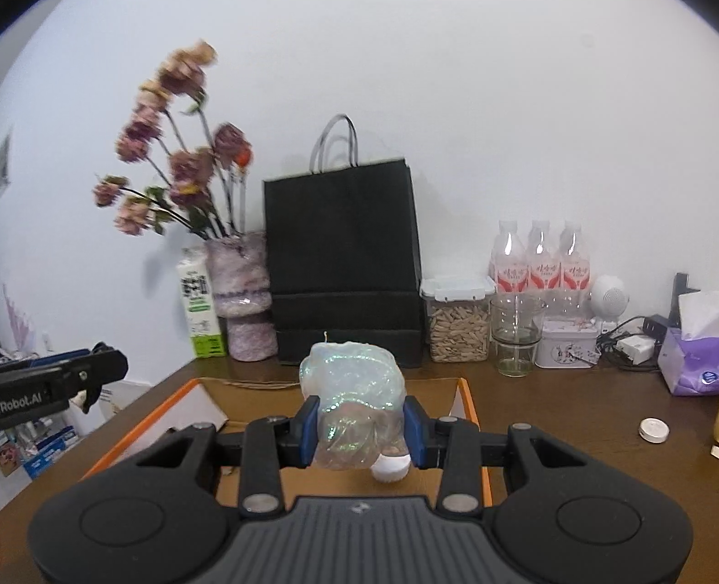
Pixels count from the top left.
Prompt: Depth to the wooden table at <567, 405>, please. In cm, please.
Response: 36 cm

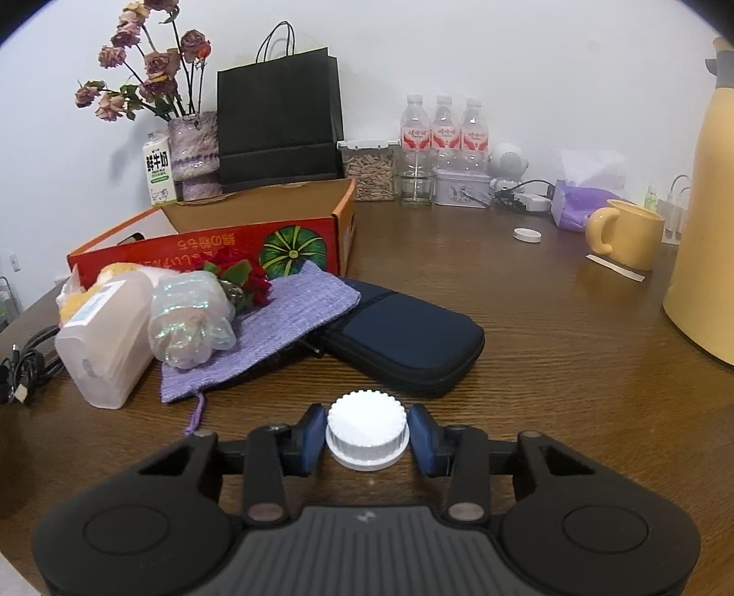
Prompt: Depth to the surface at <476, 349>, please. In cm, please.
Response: 19 cm

